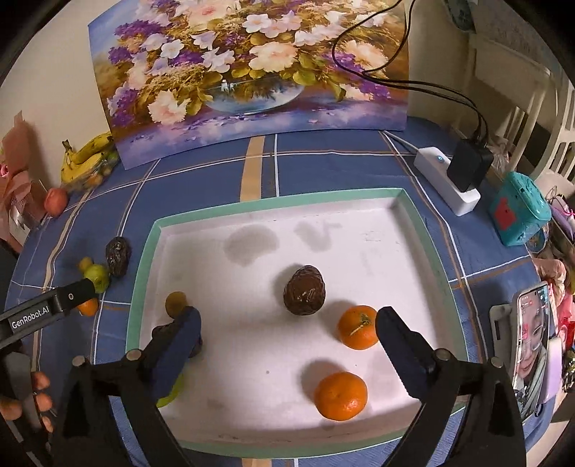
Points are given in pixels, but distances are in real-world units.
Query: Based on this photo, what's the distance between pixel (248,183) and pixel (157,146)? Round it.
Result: 0.24 m
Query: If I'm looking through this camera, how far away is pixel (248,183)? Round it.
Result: 0.27 m
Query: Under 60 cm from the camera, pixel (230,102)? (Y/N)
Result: Y
